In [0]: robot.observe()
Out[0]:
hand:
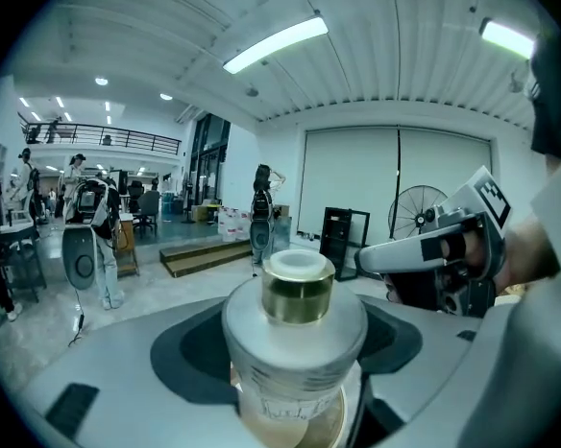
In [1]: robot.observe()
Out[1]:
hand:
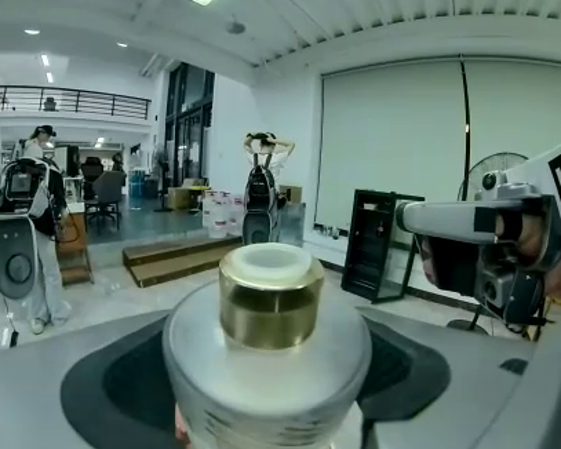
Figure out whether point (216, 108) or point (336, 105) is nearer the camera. point (336, 105)
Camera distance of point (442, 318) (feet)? 5.4 ft
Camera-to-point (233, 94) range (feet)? 11.1 ft
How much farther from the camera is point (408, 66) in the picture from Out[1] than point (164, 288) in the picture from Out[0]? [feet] 1.4 ft
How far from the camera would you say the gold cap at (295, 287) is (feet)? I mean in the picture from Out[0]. 0.2 ft
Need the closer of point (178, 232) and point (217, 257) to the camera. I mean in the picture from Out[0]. point (217, 257)
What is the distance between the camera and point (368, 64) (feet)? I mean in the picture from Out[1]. 6.8 ft
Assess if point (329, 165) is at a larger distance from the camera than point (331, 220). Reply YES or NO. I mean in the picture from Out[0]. YES
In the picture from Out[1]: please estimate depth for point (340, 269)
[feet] 8.5 ft
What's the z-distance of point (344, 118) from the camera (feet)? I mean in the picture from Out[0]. 6.7 ft
